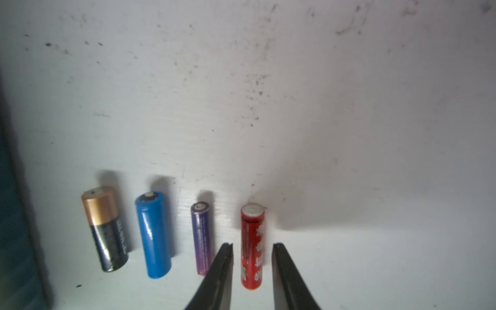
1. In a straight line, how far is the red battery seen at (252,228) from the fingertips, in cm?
About 1.5 cm
